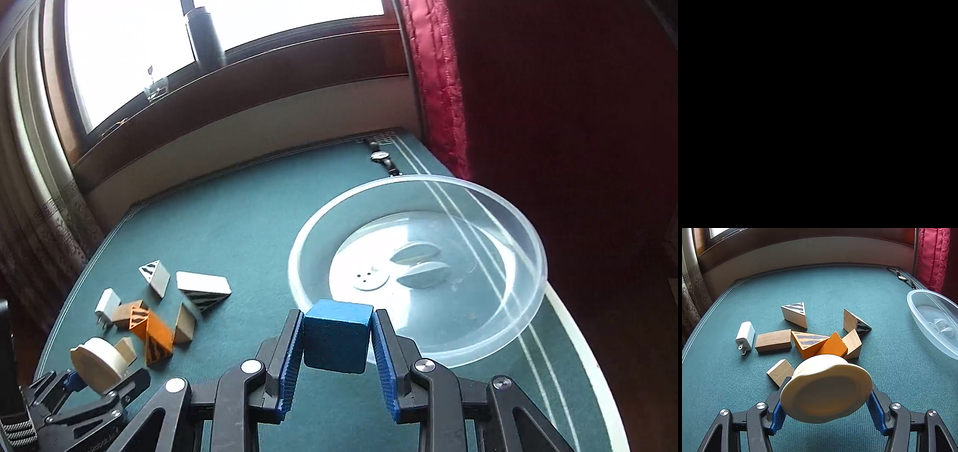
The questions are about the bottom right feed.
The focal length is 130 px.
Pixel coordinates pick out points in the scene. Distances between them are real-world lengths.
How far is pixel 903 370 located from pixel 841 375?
13.5cm

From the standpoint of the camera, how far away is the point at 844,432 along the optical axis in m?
0.118

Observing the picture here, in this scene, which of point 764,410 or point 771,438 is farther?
point 771,438

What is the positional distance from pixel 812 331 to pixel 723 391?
0.591ft

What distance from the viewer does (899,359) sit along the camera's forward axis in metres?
0.173

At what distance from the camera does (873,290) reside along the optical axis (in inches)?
12.52

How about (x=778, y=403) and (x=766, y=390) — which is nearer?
(x=778, y=403)

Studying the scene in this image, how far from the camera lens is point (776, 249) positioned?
1.438 feet

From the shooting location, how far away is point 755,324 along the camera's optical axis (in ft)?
0.836

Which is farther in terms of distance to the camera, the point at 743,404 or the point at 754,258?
the point at 754,258

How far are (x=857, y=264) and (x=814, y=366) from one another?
533 millimetres

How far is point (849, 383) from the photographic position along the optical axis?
0.081m

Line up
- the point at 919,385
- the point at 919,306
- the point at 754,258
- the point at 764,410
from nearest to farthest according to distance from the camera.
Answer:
the point at 764,410
the point at 919,385
the point at 919,306
the point at 754,258

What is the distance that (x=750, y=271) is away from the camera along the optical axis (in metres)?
0.494

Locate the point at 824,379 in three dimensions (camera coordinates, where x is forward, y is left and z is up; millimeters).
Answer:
(77, -2, -23)

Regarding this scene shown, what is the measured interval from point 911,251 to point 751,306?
70.0 centimetres

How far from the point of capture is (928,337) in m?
0.181

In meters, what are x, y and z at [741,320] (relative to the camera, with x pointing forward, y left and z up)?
(0.274, 0.186, 0.048)

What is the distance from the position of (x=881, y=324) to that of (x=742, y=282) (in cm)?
54.7

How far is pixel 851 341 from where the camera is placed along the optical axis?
17.9 cm

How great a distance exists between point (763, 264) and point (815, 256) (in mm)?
228

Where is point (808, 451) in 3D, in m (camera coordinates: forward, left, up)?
(0.105, 0.014, -0.118)

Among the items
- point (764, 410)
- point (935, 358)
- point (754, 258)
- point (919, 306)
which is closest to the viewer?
point (764, 410)
